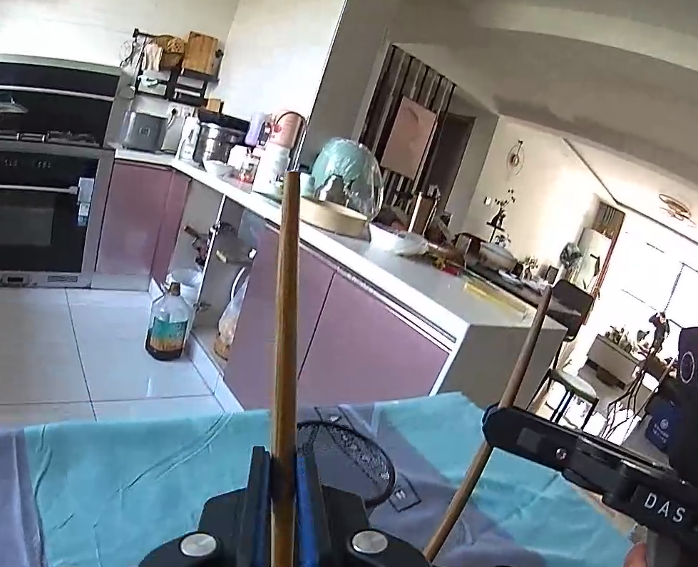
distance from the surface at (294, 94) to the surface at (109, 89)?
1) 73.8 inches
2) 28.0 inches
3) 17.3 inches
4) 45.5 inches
4) 45.5 inches

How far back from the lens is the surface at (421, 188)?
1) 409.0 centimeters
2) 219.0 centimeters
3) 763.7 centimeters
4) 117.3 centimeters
1) 409.0 centimeters

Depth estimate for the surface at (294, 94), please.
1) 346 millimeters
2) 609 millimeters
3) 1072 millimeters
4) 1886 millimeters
4) 1886 millimeters

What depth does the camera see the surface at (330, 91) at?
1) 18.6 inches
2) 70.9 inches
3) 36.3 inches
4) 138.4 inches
2) 70.9 inches

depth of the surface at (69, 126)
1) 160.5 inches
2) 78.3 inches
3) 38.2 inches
2) 78.3 inches

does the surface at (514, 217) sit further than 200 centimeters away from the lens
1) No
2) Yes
2) Yes

